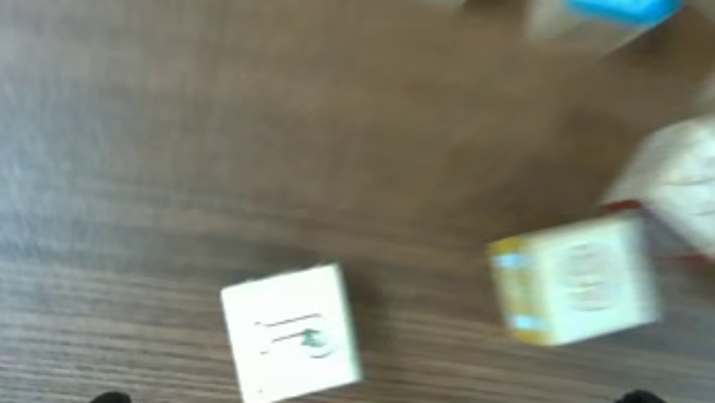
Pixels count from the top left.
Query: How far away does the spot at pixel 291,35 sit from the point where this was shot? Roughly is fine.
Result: The spot at pixel 291,35 has a depth from the camera of 0.21 metres.
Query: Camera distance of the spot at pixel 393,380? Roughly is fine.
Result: The photo places the spot at pixel 393,380 at a depth of 0.20 metres.
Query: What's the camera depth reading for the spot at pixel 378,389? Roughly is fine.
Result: The spot at pixel 378,389 sits 0.20 metres from the camera.
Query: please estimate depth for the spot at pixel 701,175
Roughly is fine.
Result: The spot at pixel 701,175 has a depth from the camera of 0.18 metres.
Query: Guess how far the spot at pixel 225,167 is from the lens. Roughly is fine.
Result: From where the picture was taken, the spot at pixel 225,167 is about 0.20 metres away.
